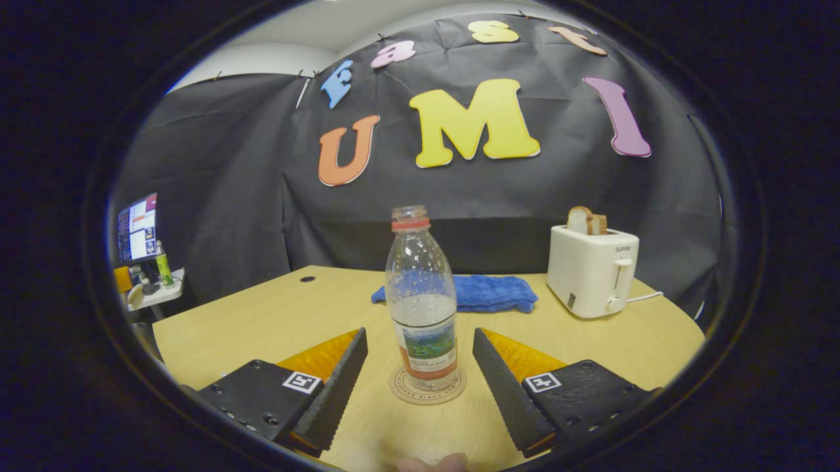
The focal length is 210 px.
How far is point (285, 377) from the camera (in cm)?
6.0
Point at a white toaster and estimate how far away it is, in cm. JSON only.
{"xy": [590, 259], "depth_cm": 26.0}
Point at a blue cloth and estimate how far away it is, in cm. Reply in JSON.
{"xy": [488, 294], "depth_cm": 41.7}
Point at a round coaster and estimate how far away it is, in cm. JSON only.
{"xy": [409, 394], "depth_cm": 17.8}
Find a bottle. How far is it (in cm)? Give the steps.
Location: (418, 273)
Opposite edges: (387, 302), (455, 293)
Span in the image = √((455 − 387)² + (302 − 293)²) = 69 px
Real span ≈ 5.6 cm
Distance from the camera = focal length × real span ÷ span in the image = 210 × 5.6 ÷ 69 = 17.0 cm
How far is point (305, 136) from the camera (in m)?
0.860
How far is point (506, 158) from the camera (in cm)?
47.7
